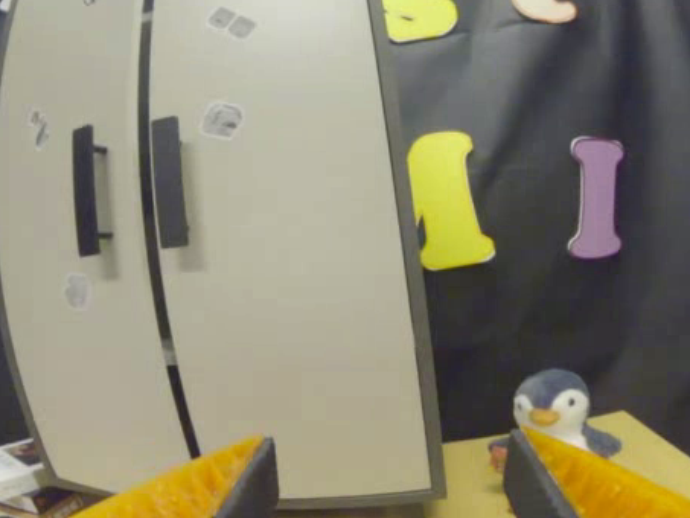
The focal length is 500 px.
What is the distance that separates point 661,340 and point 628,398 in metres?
0.17

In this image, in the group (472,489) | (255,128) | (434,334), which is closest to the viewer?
(255,128)

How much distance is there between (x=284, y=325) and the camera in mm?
478

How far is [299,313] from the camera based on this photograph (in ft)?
1.56

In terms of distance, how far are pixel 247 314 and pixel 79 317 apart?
21.5cm

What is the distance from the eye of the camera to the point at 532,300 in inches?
37.60

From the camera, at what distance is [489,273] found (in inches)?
37.62

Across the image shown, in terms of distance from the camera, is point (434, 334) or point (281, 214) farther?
point (434, 334)

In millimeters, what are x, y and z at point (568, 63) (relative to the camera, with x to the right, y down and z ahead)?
(486, -488, 910)

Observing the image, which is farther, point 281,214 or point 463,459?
point 463,459

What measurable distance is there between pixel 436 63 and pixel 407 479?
88.0 centimetres

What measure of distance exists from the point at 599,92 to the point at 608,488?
1.05 metres

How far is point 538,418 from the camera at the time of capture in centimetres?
58.6

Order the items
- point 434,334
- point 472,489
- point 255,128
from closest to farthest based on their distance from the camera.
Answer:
point 255,128 < point 472,489 < point 434,334

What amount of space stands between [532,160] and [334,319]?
2.193 ft

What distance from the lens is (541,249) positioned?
0.94m

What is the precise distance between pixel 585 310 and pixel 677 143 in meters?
0.47

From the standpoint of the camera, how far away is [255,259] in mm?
476

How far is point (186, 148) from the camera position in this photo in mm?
477

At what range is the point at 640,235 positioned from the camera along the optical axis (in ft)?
2.98

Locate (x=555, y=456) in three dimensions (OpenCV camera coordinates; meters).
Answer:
(0.060, 0.066, 0.122)

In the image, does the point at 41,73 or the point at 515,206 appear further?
the point at 515,206

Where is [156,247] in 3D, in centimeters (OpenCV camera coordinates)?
(-20.1, -1.3, 49.2)
